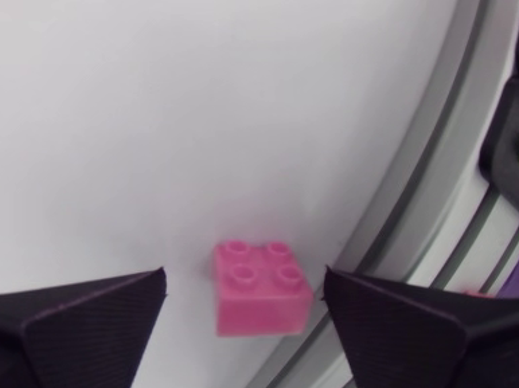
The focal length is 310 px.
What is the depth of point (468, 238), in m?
0.091
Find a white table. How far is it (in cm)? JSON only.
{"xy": [96, 113], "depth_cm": 9.3}
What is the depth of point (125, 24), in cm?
8.3
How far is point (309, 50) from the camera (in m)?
0.094
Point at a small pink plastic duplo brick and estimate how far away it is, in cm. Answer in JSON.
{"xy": [260, 287], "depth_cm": 9.6}
